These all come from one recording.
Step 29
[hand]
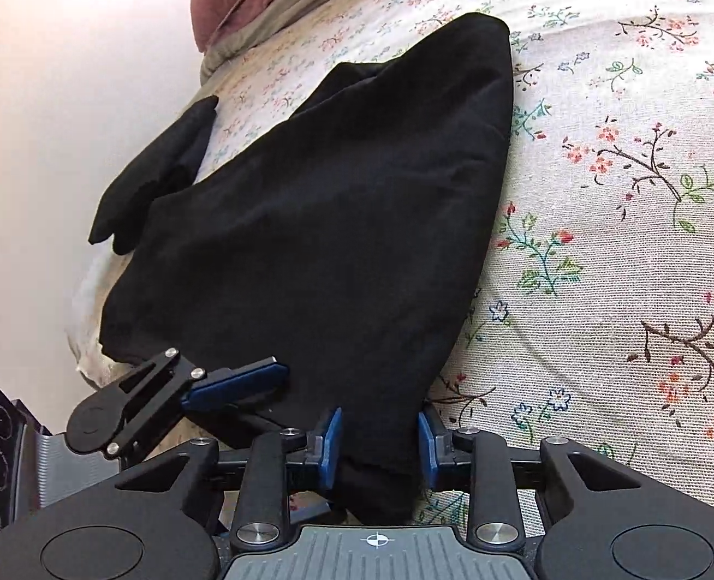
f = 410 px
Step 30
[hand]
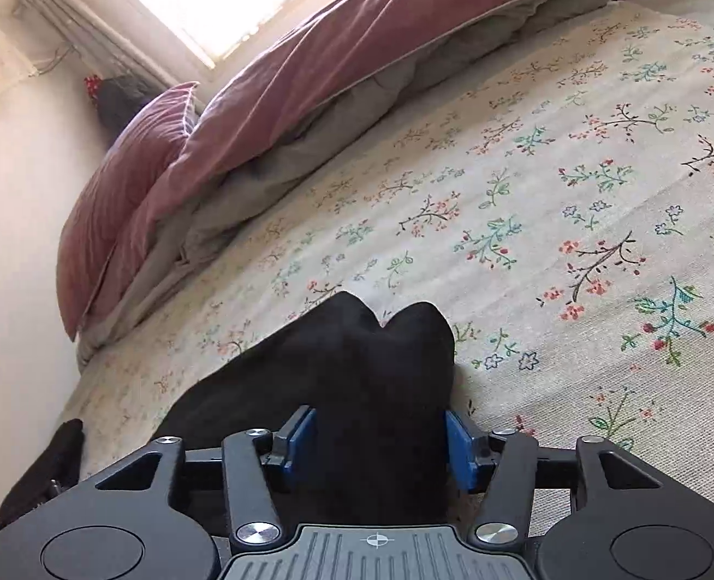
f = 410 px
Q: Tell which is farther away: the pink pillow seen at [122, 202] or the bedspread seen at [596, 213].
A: the pink pillow
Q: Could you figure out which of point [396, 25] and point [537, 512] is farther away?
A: point [396, 25]
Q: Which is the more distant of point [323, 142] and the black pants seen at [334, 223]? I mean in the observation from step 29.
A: point [323, 142]
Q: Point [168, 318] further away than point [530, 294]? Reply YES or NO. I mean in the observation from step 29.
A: YES
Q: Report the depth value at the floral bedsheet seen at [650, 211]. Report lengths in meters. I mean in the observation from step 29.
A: around 0.126m
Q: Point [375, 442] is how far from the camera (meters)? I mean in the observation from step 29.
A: around 0.127m
